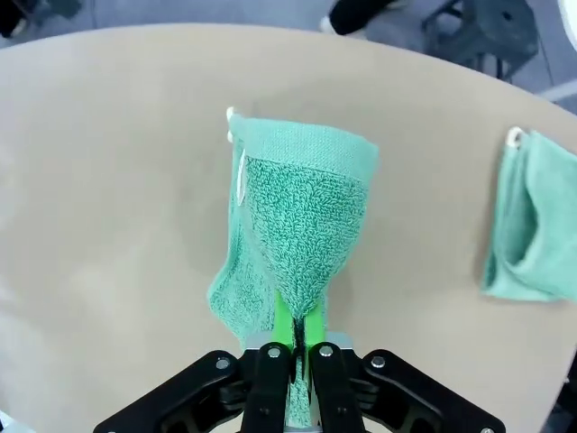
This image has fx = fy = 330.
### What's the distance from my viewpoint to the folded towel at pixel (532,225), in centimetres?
28.9 cm

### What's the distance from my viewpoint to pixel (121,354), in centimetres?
32.5 cm

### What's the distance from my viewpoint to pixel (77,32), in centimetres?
112.2 cm

